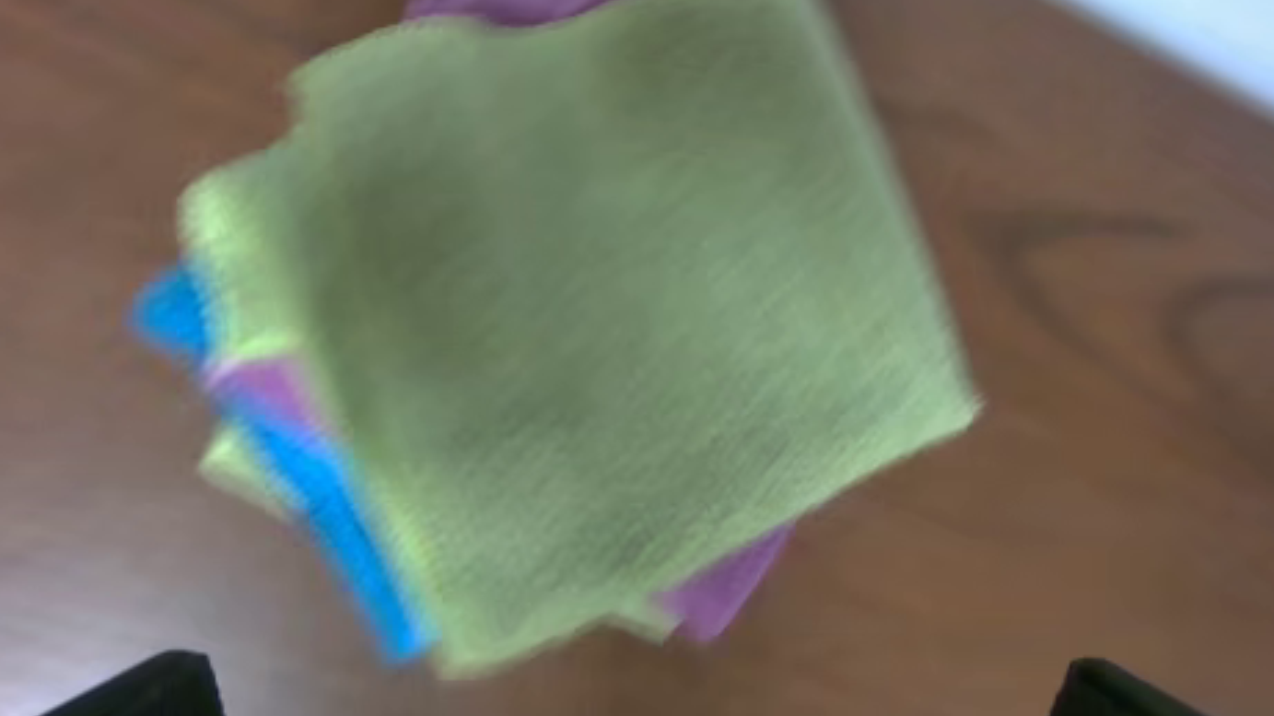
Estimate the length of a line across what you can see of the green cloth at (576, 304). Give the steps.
Real span ~ 13.6 cm
Endpoints: (448, 19), (696, 569)
Apparent span = sqrt((696 - 448)**2 + (569 - 19)**2) = 603 px
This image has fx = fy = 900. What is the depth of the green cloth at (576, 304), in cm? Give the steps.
Depth = focal length * real span / apparent span = 900 * 13.6 / 603 = 20.3 cm
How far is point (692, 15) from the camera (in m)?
0.208
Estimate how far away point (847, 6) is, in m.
0.337
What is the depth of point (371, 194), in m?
0.193
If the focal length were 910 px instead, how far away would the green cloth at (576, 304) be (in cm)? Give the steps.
Depth = focal length * real span / apparent span = 910 * 13.6 / 603 = 20.5 cm
